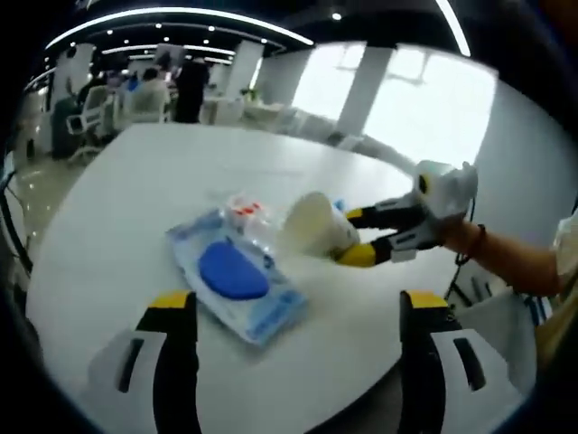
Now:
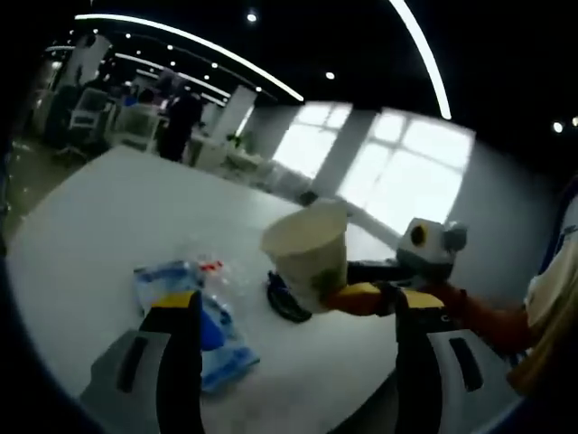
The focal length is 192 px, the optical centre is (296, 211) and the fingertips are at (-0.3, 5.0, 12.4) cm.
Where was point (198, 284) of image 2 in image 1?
[236, 231]
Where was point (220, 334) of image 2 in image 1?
[265, 279]
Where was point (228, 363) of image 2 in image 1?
[276, 309]
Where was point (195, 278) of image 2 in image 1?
[233, 226]
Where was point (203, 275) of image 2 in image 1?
[241, 221]
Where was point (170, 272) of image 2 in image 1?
[206, 225]
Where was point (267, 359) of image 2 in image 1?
[318, 298]
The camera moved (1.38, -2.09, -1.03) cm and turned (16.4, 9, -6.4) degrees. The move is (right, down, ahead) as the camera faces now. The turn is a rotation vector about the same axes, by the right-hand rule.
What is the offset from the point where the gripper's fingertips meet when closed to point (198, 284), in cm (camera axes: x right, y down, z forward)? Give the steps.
Same point in image 1: (236, 231)
Lens distortion: too large to triangulate
Depth ≈ 27.6 cm
Right of the camera ≈ -16.6 cm
Down from the camera ≈ 12.2 cm
Offset = (right, down, depth) - fingertips = (-16.6, 12.2, 27.6) - (-0.3, 5.0, 12.4) = (-16.3, 7.2, 15.2) cm
Between the fingers? no
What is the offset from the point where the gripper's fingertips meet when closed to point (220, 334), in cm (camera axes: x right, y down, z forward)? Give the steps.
Same point in image 1: (265, 279)
Lens distortion: too large to triangulate
Depth ≈ 21.1 cm
Right of the camera ≈ -10.5 cm
Down from the camera ≈ 16.9 cm
Offset = (right, down, depth) - fingertips = (-10.5, 16.9, 21.1) - (-0.3, 5.0, 12.4) = (-10.2, 11.9, 8.7) cm
Between the fingers? no
